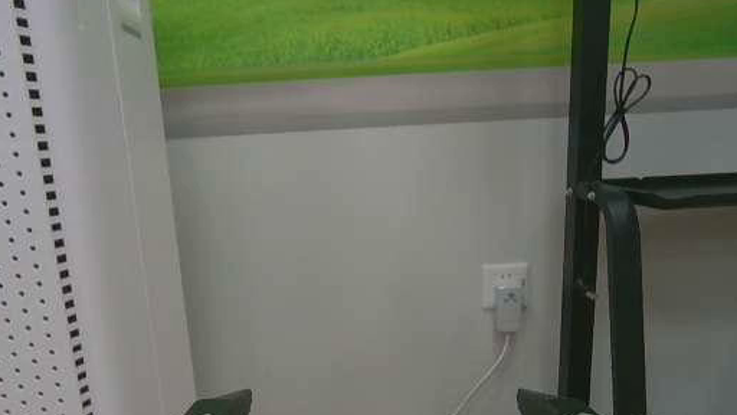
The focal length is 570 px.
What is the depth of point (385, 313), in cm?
106.2
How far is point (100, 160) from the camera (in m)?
0.516
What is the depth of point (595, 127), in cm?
84.7
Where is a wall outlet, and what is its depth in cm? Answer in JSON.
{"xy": [495, 275], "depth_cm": 104.1}
